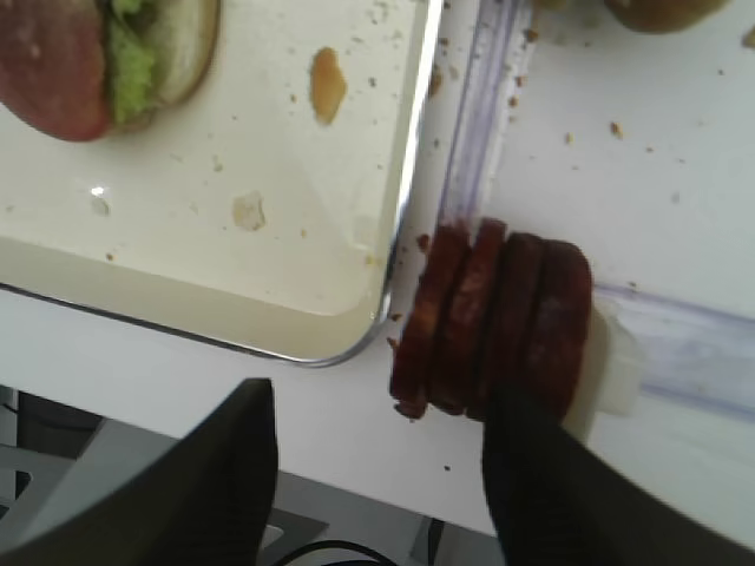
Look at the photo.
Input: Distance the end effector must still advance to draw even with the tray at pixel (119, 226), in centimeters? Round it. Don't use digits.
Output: Eleven centimetres
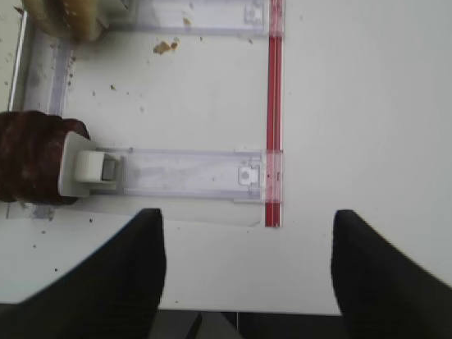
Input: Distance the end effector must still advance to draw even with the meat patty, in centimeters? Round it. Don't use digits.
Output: Twelve centimetres
